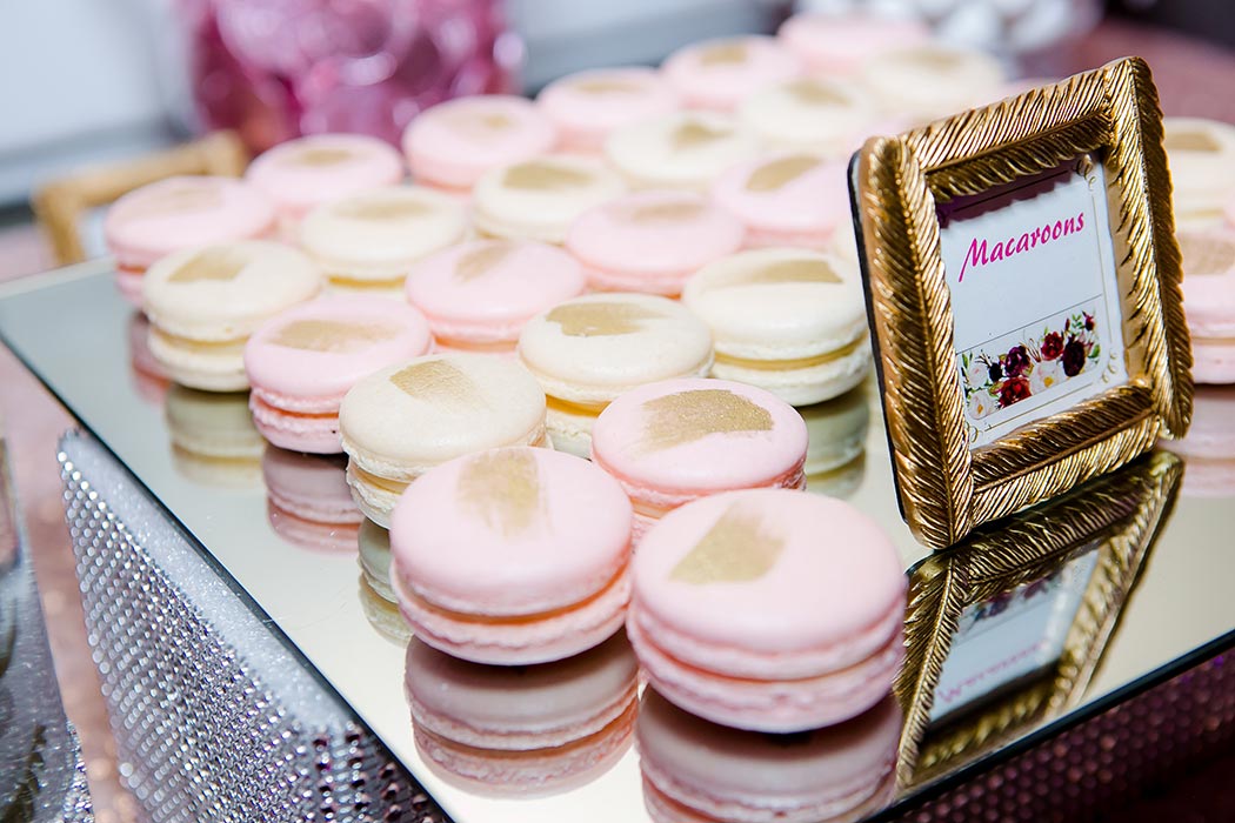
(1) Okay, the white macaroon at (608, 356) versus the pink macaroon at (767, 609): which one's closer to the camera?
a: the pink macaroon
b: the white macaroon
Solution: a
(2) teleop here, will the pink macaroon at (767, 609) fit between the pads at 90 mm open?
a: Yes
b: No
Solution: a
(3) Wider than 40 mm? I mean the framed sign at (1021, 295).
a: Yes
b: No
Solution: a
